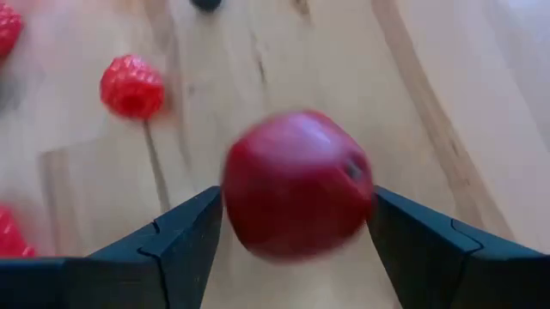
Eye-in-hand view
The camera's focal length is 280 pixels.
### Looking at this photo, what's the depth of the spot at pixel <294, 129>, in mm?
95

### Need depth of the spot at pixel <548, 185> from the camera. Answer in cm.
12.7

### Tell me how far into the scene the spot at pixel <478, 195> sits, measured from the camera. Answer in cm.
12.4

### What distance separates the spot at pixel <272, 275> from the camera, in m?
0.111

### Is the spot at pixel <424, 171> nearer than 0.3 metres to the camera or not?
Yes

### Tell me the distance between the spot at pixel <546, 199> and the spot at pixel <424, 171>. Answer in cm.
5.8

